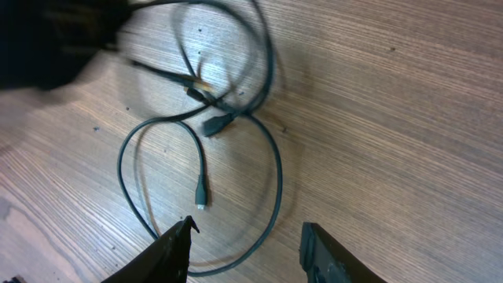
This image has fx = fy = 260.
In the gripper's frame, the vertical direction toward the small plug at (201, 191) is down.
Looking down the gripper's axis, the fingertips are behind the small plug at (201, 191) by 20.4 cm.
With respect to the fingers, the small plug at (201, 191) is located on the left.
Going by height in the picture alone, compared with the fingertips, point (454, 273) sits lower.
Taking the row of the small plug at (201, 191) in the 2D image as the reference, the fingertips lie below it.
